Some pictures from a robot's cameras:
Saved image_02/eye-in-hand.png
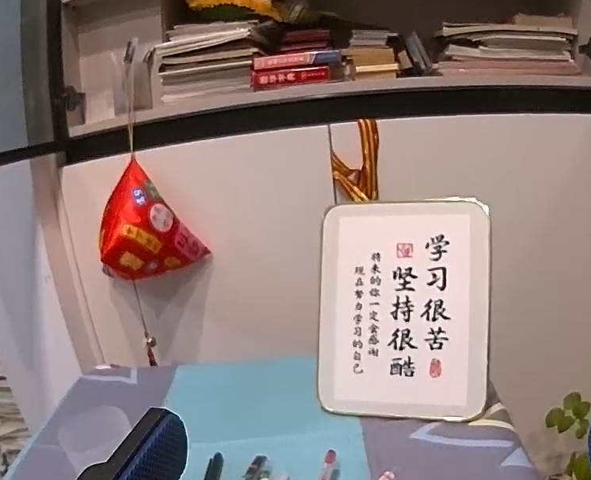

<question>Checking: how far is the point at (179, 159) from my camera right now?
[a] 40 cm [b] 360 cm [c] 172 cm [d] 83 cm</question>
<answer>[d]</answer>
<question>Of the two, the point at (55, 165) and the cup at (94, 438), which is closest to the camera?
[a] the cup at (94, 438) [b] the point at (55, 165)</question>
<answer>[a]</answer>
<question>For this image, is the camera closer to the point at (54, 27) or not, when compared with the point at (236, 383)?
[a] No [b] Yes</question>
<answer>[a]</answer>
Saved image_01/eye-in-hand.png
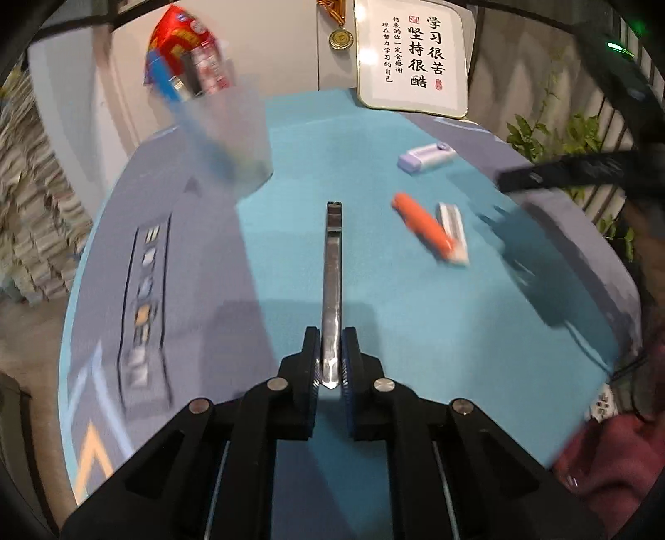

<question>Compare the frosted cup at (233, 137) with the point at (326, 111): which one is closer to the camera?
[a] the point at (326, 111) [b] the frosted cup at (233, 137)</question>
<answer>[b]</answer>
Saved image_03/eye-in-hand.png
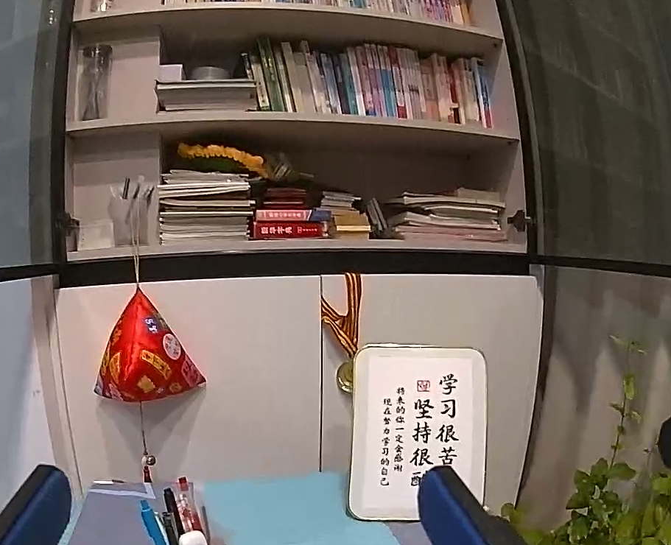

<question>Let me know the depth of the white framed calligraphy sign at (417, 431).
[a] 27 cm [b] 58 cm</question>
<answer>[b]</answer>
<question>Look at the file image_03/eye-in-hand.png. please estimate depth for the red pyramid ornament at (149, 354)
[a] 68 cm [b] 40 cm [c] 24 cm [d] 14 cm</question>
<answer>[a]</answer>
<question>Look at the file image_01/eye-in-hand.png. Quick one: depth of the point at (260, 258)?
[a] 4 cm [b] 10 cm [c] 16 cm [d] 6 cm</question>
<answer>[c]</answer>
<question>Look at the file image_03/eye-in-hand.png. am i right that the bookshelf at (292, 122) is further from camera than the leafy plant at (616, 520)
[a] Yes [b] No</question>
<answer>[a]</answer>
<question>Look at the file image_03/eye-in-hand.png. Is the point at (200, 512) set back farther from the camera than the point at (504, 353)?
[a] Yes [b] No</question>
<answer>[b]</answer>
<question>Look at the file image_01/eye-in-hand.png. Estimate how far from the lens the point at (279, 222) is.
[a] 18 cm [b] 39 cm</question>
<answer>[a]</answer>
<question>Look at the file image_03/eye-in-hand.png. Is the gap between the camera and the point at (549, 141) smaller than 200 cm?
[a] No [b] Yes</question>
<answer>[b]</answer>
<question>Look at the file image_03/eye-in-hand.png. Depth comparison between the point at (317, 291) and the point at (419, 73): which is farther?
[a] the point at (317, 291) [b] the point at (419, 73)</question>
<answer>[b]</answer>
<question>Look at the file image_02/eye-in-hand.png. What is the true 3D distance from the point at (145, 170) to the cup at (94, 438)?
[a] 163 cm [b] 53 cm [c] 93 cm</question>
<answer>[b]</answer>
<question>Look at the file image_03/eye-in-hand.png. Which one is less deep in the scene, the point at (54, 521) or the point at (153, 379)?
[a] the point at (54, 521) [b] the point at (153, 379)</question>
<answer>[a]</answer>
